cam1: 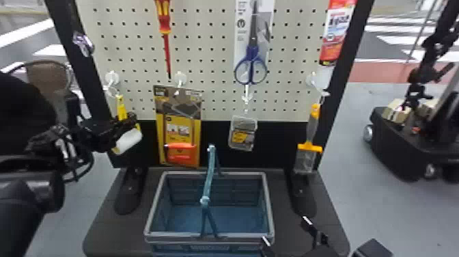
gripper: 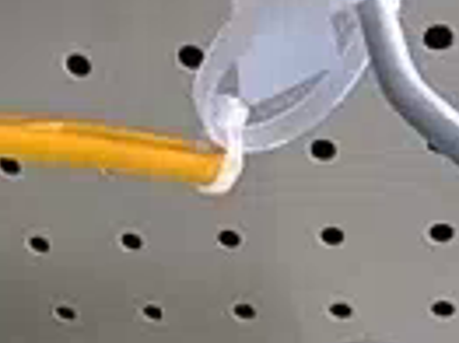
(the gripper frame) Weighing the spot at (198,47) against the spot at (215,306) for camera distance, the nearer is the spot at (198,47).
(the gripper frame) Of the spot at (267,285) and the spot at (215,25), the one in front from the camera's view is the spot at (215,25).
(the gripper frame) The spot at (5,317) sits 25.1 centimeters from the camera.
